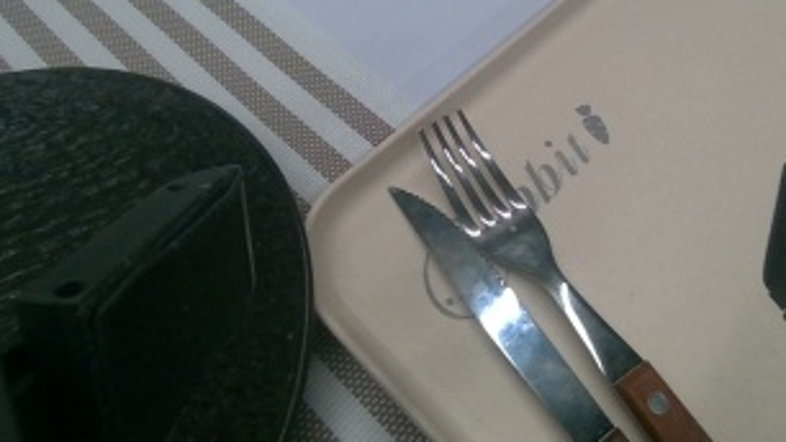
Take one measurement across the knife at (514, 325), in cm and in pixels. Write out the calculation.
Actual span ≈ 1.3 cm
Endpoints: (495, 341), (528, 315)
Apparent span = √((528 - 495)² + (341 - 315)²) = 42 px
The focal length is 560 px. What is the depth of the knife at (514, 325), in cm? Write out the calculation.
Distance from the camera = focal length × actual span / apparent span = 560 × 1.3 / 42 = 17.3 cm
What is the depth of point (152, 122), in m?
0.205
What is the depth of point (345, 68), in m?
0.245
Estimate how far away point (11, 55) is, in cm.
24.7
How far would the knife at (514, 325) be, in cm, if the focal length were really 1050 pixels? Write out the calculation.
Distance from the camera = focal length × actual span / apparent span = 1050 × 1.3 / 42 = 32.5 cm
